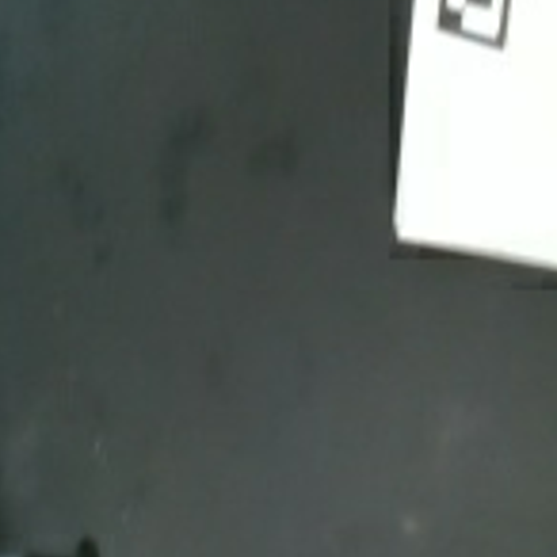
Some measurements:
By my estimate, point (28,356) is 7.8 inches from the camera.
Along the camera's viewing axis, point (478,360) is 7.6 inches out.
The actual distance between point (268,474) and point (436,223) is close to 2.9 inches.
